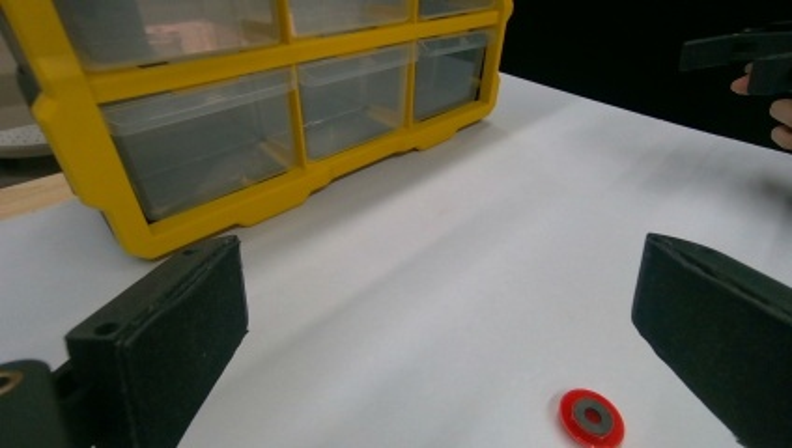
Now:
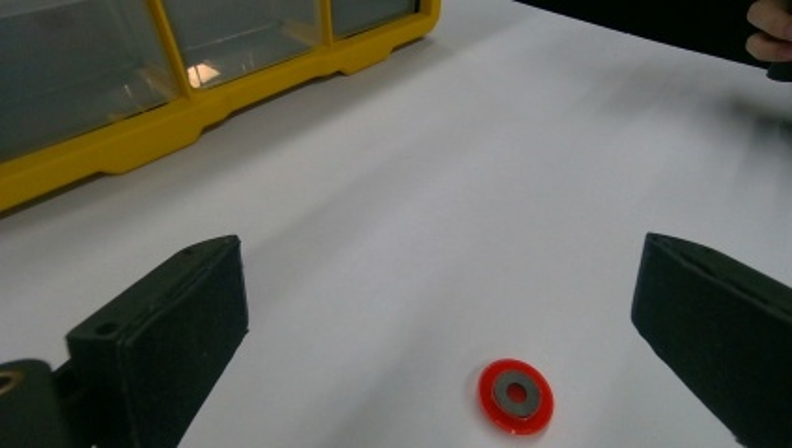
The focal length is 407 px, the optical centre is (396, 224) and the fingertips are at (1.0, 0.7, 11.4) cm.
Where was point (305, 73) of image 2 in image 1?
[388, 149]
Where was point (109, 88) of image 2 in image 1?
[242, 158]
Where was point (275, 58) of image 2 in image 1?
[366, 137]
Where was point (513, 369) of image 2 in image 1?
[587, 397]
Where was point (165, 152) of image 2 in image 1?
[281, 210]
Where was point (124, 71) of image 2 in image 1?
[251, 145]
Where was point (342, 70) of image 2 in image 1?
[417, 146]
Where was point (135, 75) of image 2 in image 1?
[259, 148]
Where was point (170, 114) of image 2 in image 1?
[291, 181]
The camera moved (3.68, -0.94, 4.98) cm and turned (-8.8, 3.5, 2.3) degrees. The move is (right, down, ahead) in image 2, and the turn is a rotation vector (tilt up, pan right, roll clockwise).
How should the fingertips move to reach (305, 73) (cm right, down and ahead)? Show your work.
Match in image 1: (388, 149)
Lens distortion: small
Without the rotation = (388, 149) rotated by (8.8, -3.5, -2.3) degrees = (358, 82)
Shift in x = 358 − 305 = 53 px
Pixels from centre = 358 − 396 = -38 px
Depth = (focal length × move right − pixels from centre × move ahead) ÷ shift = (407 × 3.68 − (-38) × 4.98) ÷ 53 = (1497.76 − (-189.24)) ÷ 53 = 1687 ÷ 53 = 31.8 cm
Right of the camera = (x − centre x) × depth ÷ focal length = (305 − 396) × 31.8 ÷ 407 = -7.1 cm
Down from the camera = (y − centre y) × depth ÷ focal length = (73 − 224) × 31.8 ÷ 407 = -11.8 cm
From the fingertips = (right, down, depth) − fingertips = (-7.1, -11.8, 31.8) − (1.0, 0.7, 11.4) = (-8.1, -12.5, 20.4) cm
If I closed now, would that point be between the fingertips? no
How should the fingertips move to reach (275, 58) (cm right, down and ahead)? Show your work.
Match in image 1: (366, 137)
Lens distortion: small
Without the rotation = (366, 137) rotated by (8.8, -3.5, -2.3) degrees = (334, 70)
Shift in x = 334 − 275 = 59 px
Pixels from centre = 334 − 396 = -62 px
Depth = (focal length × move right − pixels from centre × move ahead) ÷ shift = (407 × 3.68 − (-62) × 4.98) ÷ 59 = (1497.76 − (-308.76)) ÷ 59 = 1806.52 ÷ 59 = 30.6 cm
Right of the camera = (x − centre x) × depth ÷ focal length = (275 − 396) × 30.6 ÷ 407 = -9.1 cm
Down from the camera = (y − centre y) × depth ÷ focal length = (58 − 224) × 30.6 ÷ 407 = -12.5 cm
From the fingertips = (right, down, depth) − fingertips = (-9.1, -12.5, 30.6) − (1.0, 0.7, 11.4) = (-10.1, -13.2, 19.2) cm
If I closed now, would that point be between the fingertips? no
